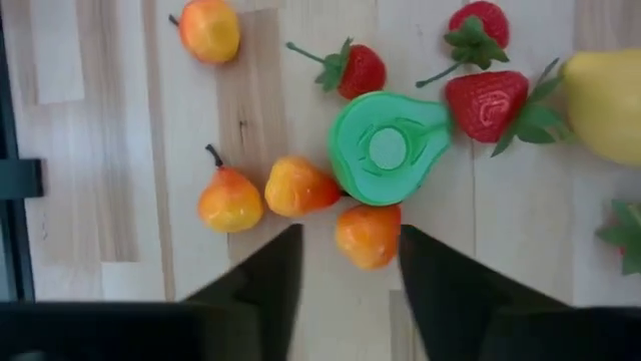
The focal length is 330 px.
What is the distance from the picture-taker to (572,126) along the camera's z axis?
0.451ft

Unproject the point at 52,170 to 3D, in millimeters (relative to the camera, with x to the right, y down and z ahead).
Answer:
(-169, -7, 203)

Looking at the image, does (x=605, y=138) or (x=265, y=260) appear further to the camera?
(x=605, y=138)

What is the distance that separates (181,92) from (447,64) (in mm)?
142

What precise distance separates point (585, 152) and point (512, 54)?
57 millimetres

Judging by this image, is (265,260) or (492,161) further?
(492,161)

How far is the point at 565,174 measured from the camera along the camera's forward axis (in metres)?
0.15

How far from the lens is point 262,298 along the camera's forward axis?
0.200 feet

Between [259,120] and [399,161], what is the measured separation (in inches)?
3.08

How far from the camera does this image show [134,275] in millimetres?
198

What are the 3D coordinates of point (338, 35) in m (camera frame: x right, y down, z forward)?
(0.009, -0.075, 0.165)

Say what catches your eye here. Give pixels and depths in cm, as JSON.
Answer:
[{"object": "orange fruit", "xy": [368, 234], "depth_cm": 14.8}]

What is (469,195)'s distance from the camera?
160 millimetres

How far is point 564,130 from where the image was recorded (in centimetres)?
12.6

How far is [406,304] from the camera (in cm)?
16.9

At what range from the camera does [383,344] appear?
173 mm

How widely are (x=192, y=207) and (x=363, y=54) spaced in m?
0.12

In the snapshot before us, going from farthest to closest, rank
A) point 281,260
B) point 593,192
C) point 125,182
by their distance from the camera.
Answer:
point 125,182 > point 593,192 > point 281,260
